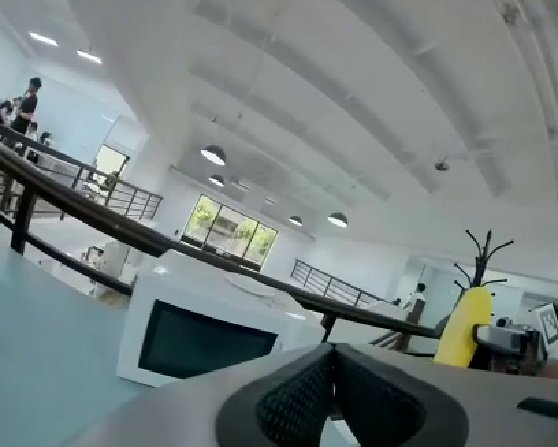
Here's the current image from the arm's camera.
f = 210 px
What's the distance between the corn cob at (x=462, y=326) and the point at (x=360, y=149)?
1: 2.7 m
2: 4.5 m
2
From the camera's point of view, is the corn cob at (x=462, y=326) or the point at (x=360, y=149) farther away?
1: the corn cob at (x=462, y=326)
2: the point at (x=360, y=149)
2
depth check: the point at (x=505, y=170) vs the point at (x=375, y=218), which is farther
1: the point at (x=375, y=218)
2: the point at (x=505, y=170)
1
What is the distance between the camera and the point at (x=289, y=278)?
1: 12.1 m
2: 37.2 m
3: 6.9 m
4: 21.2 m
3
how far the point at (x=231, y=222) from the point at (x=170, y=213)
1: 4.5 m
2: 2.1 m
2
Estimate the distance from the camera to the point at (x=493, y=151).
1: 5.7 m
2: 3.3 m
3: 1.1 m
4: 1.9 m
4
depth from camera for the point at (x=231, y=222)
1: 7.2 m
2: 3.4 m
1
